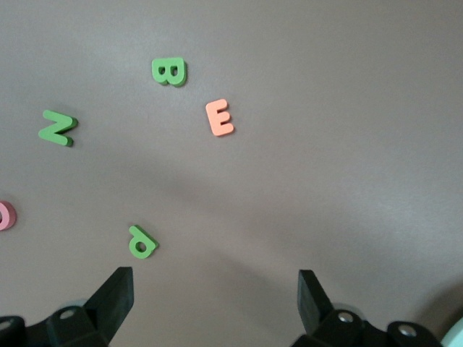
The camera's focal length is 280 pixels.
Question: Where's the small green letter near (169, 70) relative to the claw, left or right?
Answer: That's left.

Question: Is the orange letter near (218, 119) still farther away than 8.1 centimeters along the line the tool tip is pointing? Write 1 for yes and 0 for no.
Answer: 1

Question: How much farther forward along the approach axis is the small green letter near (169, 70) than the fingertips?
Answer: Around 0.114 meters forward.

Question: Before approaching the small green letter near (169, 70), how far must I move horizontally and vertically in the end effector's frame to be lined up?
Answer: Shift 0.050 meters left and 0.153 meters up.

